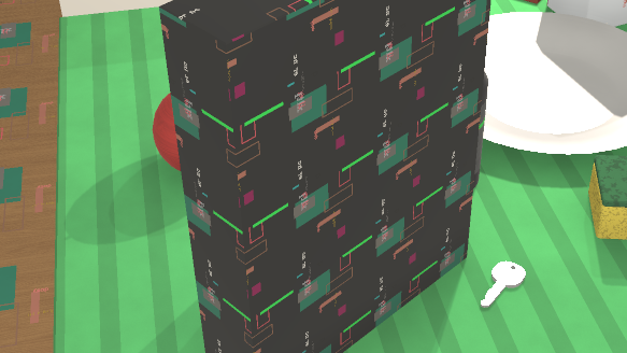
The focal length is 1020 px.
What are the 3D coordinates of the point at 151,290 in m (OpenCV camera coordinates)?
(-0.119, 0.083, 0.754)

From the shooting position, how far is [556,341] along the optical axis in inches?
27.72

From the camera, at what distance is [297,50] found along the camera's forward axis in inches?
20.63

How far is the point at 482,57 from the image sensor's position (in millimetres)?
656

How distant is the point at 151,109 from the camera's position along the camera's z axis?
93.3 centimetres

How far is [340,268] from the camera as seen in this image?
0.65 metres

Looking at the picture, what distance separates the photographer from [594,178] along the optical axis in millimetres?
800

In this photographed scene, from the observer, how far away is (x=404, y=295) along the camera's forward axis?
28.63 inches

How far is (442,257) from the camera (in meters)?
0.74

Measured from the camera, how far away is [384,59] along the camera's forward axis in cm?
58.1
